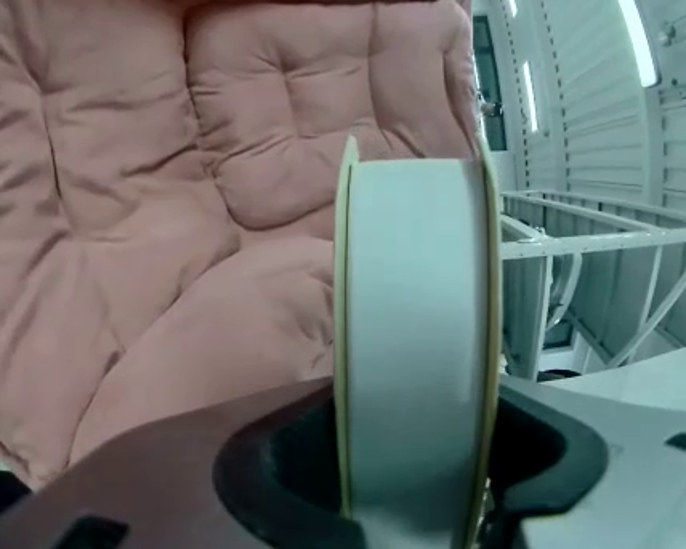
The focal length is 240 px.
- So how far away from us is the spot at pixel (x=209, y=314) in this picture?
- 23.2cm
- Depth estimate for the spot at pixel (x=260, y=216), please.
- 37.2cm
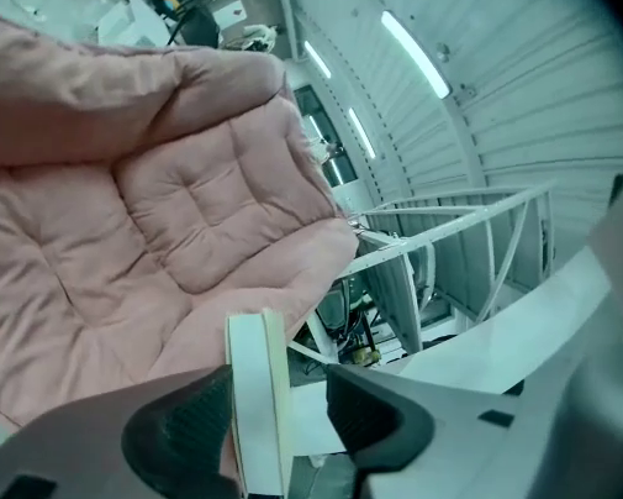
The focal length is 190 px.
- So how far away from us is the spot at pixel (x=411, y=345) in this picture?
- 84.2cm
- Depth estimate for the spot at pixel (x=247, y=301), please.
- 33.9cm
